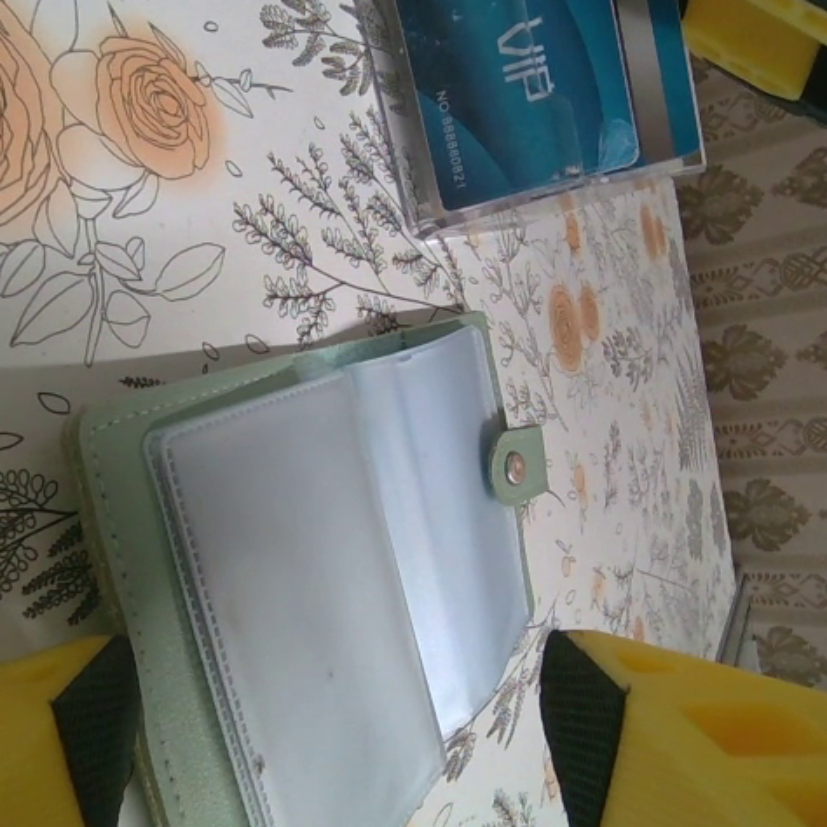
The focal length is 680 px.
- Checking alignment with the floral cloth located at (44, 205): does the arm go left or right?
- Left
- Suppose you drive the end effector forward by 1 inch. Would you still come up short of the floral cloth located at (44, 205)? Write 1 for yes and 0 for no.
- 1
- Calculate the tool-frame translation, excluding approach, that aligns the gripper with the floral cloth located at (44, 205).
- Left: 46 mm, then up: 55 mm
